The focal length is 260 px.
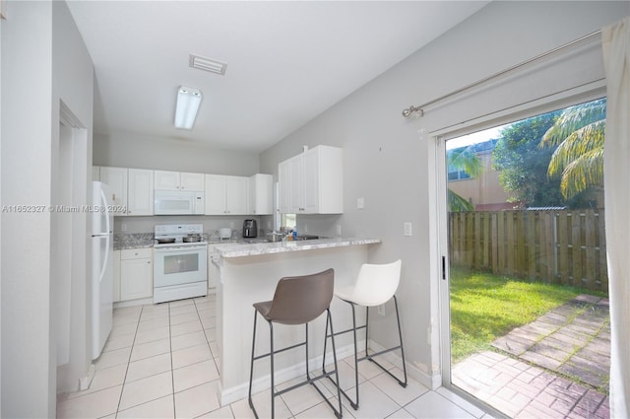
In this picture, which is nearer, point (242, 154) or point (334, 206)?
point (334, 206)

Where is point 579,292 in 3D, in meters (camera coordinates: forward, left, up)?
(1.43, -1.48, -0.46)

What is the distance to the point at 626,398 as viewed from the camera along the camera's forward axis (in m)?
1.12

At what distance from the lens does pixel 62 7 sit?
1625 millimetres

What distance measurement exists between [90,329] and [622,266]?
3.59 meters

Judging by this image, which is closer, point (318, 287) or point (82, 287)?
point (318, 287)

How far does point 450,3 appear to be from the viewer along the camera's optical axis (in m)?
1.70

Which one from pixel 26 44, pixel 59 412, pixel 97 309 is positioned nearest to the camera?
pixel 26 44

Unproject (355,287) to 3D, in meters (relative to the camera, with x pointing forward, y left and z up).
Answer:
(1.95, -0.31, -0.60)

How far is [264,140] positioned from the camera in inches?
185

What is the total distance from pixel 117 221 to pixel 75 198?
2.70 metres

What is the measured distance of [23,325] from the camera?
1.36 meters

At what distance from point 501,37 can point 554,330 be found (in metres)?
1.84

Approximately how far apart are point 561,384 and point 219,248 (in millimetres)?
2317

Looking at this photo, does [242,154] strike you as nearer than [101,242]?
No

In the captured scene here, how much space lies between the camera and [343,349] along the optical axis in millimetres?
2504

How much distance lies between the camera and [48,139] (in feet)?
4.64

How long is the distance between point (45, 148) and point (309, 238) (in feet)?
8.80

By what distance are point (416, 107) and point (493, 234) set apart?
1.15 metres

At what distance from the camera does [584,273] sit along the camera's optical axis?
142cm

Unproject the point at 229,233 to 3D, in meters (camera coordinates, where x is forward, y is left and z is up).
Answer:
(5.05, 1.69, -0.47)

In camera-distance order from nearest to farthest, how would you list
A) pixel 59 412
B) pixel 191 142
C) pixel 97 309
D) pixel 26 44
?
1. pixel 26 44
2. pixel 59 412
3. pixel 97 309
4. pixel 191 142

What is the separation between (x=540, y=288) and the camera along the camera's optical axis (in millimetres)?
1593
